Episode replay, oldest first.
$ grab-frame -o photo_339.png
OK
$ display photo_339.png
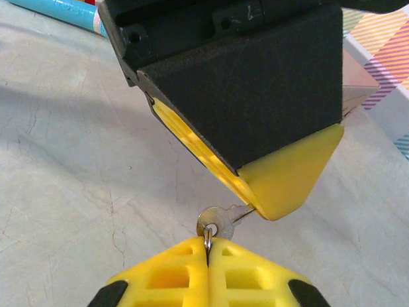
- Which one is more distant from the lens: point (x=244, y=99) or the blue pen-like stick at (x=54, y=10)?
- the blue pen-like stick at (x=54, y=10)
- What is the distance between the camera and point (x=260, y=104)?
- 70mm
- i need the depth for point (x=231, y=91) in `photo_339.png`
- 68mm
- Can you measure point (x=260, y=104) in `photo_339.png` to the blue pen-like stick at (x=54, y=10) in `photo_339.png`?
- 431mm
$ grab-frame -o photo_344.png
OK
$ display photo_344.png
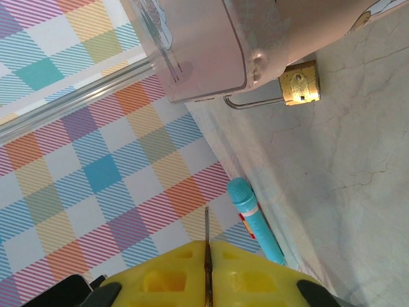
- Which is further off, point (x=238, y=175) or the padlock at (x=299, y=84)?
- point (x=238, y=175)
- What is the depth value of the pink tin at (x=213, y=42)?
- 110mm
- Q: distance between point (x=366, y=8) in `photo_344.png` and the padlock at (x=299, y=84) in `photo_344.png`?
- 85mm
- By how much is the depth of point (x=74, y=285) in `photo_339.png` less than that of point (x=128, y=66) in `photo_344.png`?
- 598mm
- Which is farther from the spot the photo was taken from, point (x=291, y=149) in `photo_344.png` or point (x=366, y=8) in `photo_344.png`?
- point (x=291, y=149) in `photo_344.png`
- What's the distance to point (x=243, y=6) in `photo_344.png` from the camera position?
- 84mm
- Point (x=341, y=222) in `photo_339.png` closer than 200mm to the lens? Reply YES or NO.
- NO
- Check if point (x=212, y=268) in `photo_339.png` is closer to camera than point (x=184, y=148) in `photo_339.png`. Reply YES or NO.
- YES
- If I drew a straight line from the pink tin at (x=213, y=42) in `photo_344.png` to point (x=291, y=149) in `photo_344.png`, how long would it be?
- 201mm
